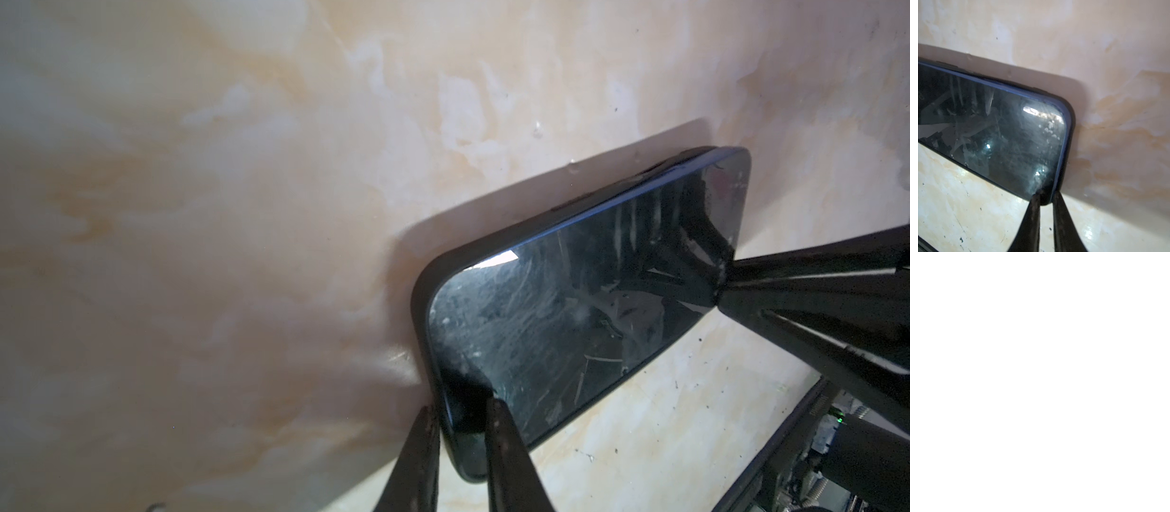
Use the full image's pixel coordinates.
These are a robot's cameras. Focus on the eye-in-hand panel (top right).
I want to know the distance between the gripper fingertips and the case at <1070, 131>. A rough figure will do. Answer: ~5 centimeters
